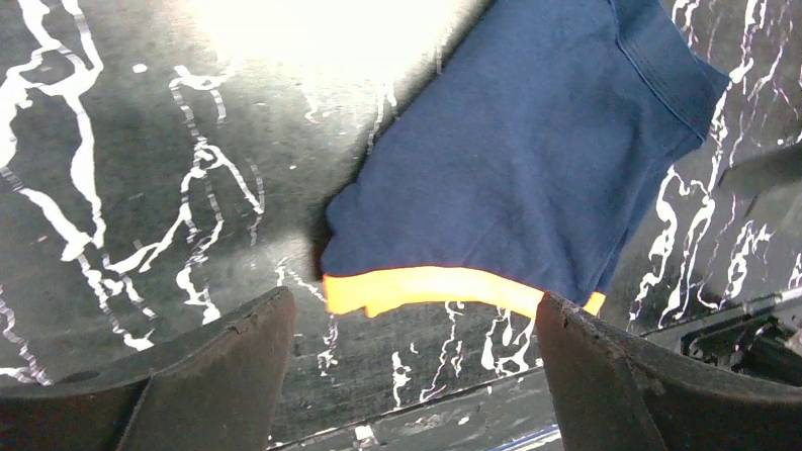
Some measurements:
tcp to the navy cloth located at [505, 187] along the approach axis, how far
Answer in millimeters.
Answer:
96 mm from the fingertips.
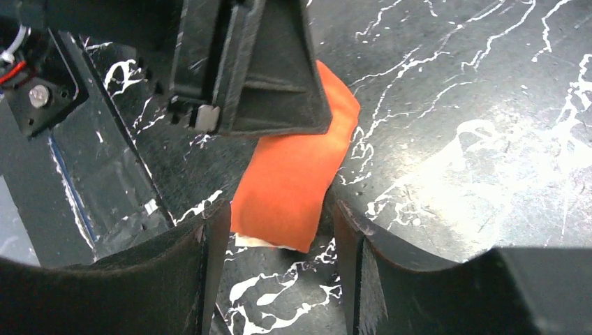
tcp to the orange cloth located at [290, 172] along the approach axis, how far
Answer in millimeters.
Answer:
28 mm from the fingertips.
